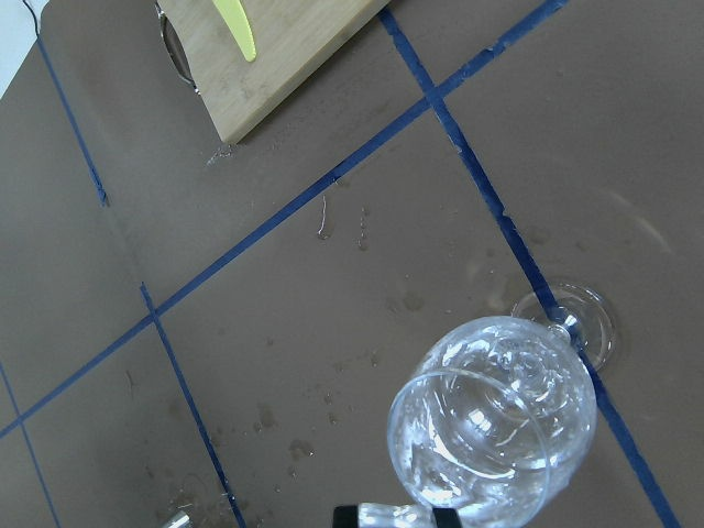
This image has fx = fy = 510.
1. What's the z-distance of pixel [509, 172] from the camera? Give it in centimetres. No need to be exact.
36 centimetres
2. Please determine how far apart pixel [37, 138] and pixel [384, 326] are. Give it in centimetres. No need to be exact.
56 centimetres
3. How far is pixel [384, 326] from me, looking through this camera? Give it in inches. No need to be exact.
17 inches
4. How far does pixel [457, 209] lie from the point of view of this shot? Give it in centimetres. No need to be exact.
38 centimetres
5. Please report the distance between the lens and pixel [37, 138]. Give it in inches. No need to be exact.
27 inches
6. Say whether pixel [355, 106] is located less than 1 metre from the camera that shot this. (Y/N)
Y
